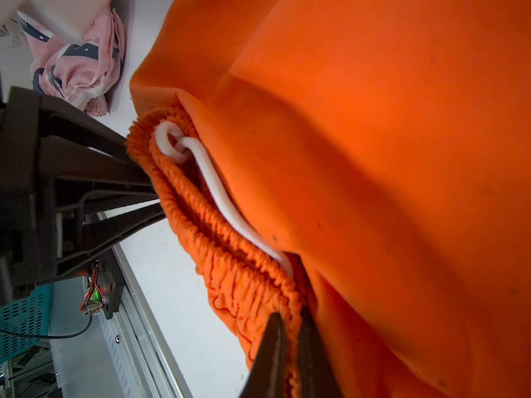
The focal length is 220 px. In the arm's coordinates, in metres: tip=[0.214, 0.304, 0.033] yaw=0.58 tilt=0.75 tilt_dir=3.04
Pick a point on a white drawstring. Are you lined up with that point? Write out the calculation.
White drawstring: at (168, 127)
Going straight down, the gripper lands at: (285, 325)
Offset right in the picture: about -0.052 m
Offset up in the picture: about 0.081 m
Picture right, in the arm's axes = (cos(yaw), sin(yaw)) = (cos(0.58), sin(0.58)) = (0.836, 0.548)
Picture up, in the arm's axes = (-sin(yaw), cos(yaw)) = (-0.548, 0.836)
Move = offset right * picture right + offset up * picture up = -0.052 * (0.836, 0.548) + 0.081 * (-0.548, 0.836) = (-0.088, 0.039) m
Target = tip + move = (0.214, 0.304) + (-0.088, 0.039) = (0.126, 0.343) m
Length of the move = sqrt((-0.088)^2 + 0.039^2) = 0.096 m
Lined up (within 0.02 m)? 0.096 >= 0.02, so no
